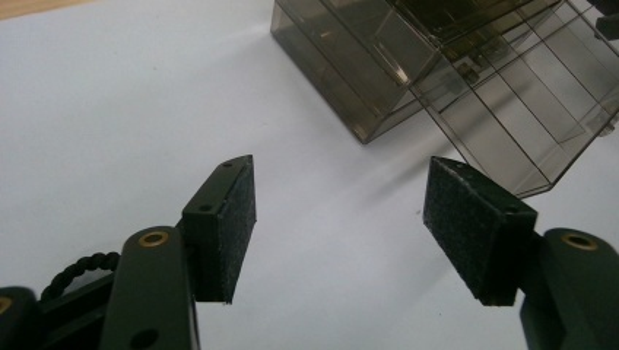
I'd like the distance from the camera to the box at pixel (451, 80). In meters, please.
approximately 0.176 meters
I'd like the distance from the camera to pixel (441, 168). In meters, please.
approximately 0.097 meters
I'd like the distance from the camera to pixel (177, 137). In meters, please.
approximately 0.222 meters
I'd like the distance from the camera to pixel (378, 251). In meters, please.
approximately 0.222 meters
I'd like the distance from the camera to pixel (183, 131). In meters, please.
approximately 0.225 meters
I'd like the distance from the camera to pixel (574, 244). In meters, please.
approximately 0.067 meters
